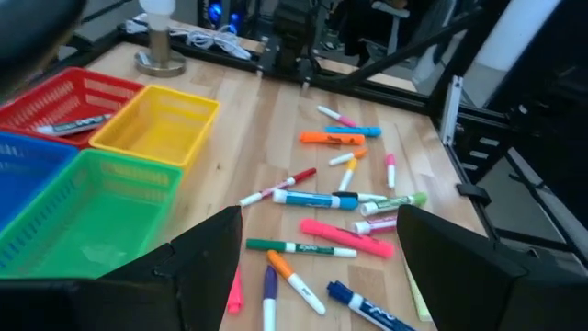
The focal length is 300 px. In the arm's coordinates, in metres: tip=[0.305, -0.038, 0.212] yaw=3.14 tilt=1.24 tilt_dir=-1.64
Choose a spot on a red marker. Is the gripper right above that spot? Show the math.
Red marker: at (299, 177)
Where the gripper would land: below the image
Offset right in the image ≈ 0.032 m
Offset up in the image ≈ 0.263 m
Image right, in the arm's axes = (cos(yaw), sin(yaw)) = (cos(3.14), sin(3.14)) = (-1.000, 0.002)
Image up, in the arm's axes = (-sin(yaw), cos(yaw)) = (-0.002, -1.000)
Move = offset right * image right + offset up * image up = 0.032 * (-1.000, 0.002) + 0.263 * (-0.002, -1.000) = (-0.033, -0.263) m
New position = tip + move = (0.305, -0.038) + (-0.033, -0.263) = (0.272, -0.301) m
Length of the move = sqrt((-0.033)^2 + (-0.263)^2) = 0.265 m
Lined up (within 0.02 m)? 0.265 >= 0.02, so no
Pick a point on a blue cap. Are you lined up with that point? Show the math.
Blue cap: at (337, 290)
Where the gripper would land: below the image
Offset right in the image ≈ 0.074 m
Offset up in the image ≈ 0.093 m
Image right, in the arm's axes = (cos(yaw), sin(yaw)) = (cos(3.14), sin(3.14)) = (-1.000, 0.002)
Image up, in the arm's axes = (-sin(yaw), cos(yaw)) = (-0.002, -1.000)
Move = offset right * image right + offset up * image up = 0.074 * (-1.000, 0.002) + 0.093 * (-0.002, -1.000) = (-0.074, -0.093) m
New position = tip + move = (0.305, -0.038) + (-0.074, -0.093) = (0.231, -0.131) m
Length of the move = sqrt((-0.074)^2 + (-0.093)^2) = 0.119 m
Lined up (within 0.02 m)? 0.119 >= 0.02, so no
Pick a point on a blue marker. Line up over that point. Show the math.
Blue marker: at (285, 197)
Where the gripper would land: below the image
Offset right in the image ≈ 0.012 m
Offset up in the image ≈ 0.215 m
Image right, in the arm's axes = (cos(yaw), sin(yaw)) = (cos(3.14), sin(3.14)) = (-1.000, 0.002)
Image up, in the arm's axes = (-sin(yaw), cos(yaw)) = (-0.002, -1.000)
Move = offset right * image right + offset up * image up = 0.012 * (-1.000, 0.002) + 0.215 * (-0.002, -1.000) = (-0.012, -0.215) m
New position = tip + move = (0.305, -0.038) + (-0.012, -0.215) = (0.293, -0.253) m
Length of the move = sqrt((-0.012)^2 + (-0.215)^2) = 0.215 m
Already lined up (within 0.02 m)? 0.215 >= 0.02, so no
